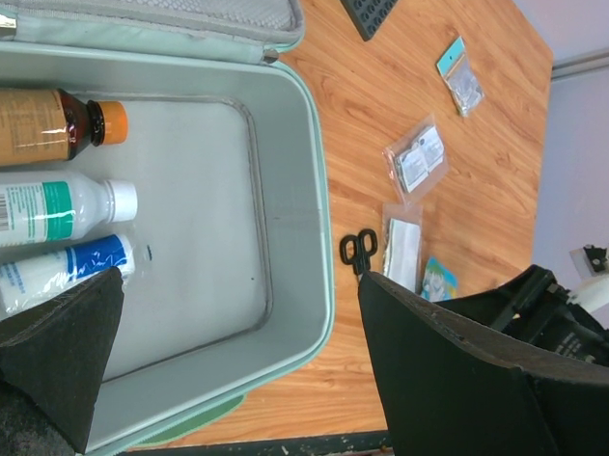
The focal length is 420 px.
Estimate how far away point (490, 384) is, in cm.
7.2
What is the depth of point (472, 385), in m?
0.077
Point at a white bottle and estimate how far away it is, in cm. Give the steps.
Position in the image: (27, 207)
Edges: (45, 170), (54, 240)
Size in pixels = sqrt((54 - 45)^2 + (240 - 170)^2) = 71 px
True size ≈ 4.1 cm
Distance from the camera = focal length * true size / size in pixels = 420 * 4.1 / 71 = 24.3 cm
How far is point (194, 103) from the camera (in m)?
0.343
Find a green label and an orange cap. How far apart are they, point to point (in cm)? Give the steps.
Green label: at (56, 188), depth ≈ 24.2 cm
Orange cap: at (115, 119), depth ≈ 26.9 cm
Offset in the image plane ≈ 5.4 cm
Depth offset = 26.9 - 24.2 = 2.7 cm
Straight-line distance = sqrt(offset in the image plane^2 + depth offset^2) = sqrt(5.4^2 + 2.7^2) = 6.0 cm
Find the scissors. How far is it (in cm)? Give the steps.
Position in the image: (357, 253)
Edges: (359, 233), (359, 276)
Size in pixels = 276 - 233 = 43 px
True size ≈ 4.8 cm
Distance from the camera = focal length * true size / size in pixels = 420 * 4.8 / 43 = 46.9 cm
